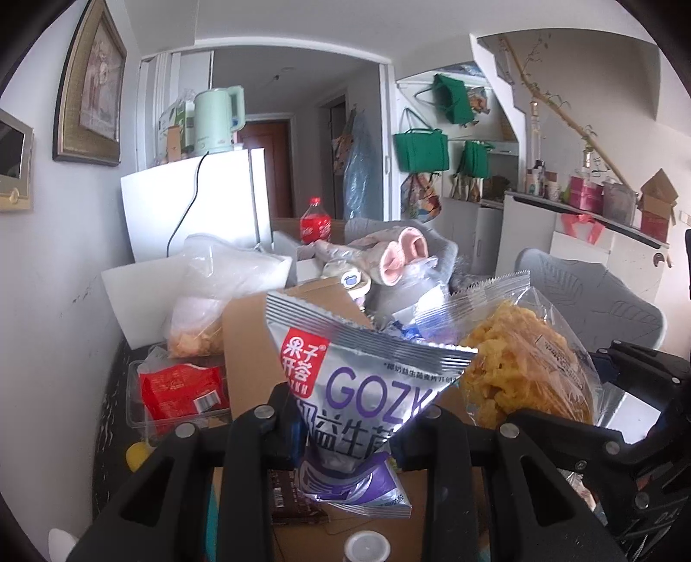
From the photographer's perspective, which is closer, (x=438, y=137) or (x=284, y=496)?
(x=284, y=496)

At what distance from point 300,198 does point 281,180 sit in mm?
410

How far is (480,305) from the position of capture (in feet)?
0.404

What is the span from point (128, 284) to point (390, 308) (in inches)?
18.88

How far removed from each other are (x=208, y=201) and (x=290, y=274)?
17.07 inches

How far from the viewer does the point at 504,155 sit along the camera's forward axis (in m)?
1.991

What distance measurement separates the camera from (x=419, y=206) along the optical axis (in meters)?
1.855

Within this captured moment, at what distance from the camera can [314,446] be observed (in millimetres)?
75

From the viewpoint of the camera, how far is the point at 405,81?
4.970ft

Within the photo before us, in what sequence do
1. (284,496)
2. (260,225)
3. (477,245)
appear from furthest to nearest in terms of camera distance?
(477,245)
(260,225)
(284,496)

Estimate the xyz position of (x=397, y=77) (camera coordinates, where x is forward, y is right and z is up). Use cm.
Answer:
(143.6, 38.3, 156.1)

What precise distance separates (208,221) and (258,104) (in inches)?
105.13

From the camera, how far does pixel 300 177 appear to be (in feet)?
10.852

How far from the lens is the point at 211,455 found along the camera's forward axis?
0.204ft

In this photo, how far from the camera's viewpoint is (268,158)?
3282 millimetres

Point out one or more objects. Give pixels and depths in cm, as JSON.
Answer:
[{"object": "dark wrapped bar", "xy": [288, 501], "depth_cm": 22.3}, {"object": "open cardboard box", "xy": [250, 345], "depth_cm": 36.3}, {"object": "silver-purple snack pouch", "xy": [358, 389], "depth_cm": 7.5}]

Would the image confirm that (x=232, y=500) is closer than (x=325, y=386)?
Yes

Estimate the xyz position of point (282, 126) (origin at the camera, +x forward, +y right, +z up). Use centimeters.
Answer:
(315.9, -88.3, 234.7)
